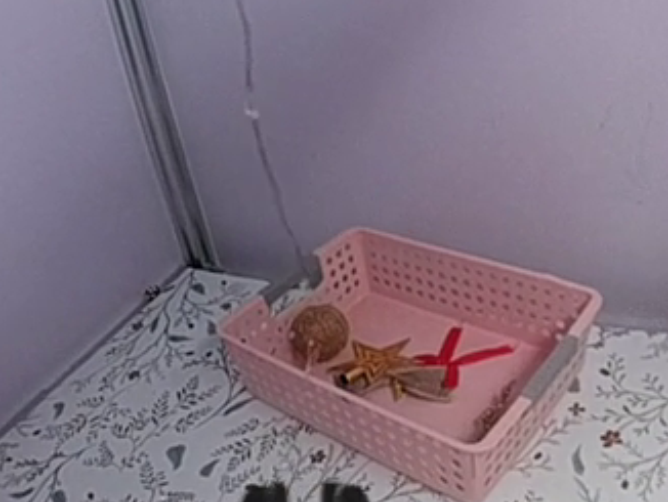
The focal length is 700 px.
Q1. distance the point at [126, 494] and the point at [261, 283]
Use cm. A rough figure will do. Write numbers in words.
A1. thirty-four centimetres

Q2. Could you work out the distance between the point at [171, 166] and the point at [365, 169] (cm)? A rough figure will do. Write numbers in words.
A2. twenty-seven centimetres

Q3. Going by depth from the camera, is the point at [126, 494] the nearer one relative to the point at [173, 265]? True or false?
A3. true

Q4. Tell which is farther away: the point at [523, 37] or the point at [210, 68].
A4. the point at [210, 68]

